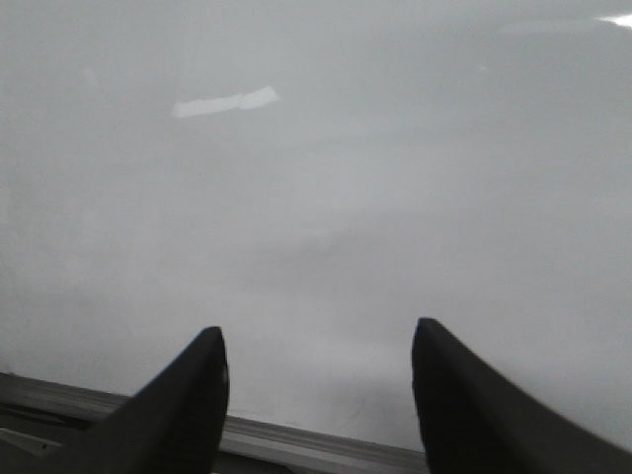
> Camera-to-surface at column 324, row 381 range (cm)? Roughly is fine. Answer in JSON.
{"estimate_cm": 23}
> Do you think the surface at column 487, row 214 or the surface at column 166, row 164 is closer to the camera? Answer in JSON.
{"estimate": "surface at column 487, row 214"}
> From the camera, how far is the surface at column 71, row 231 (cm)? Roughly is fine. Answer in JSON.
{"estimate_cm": 27}
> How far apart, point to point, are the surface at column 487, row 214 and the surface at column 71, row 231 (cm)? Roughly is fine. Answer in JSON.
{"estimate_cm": 22}
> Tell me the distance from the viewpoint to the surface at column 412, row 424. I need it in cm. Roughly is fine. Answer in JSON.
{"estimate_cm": 21}
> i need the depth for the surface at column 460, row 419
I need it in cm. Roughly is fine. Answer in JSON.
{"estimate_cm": 9}
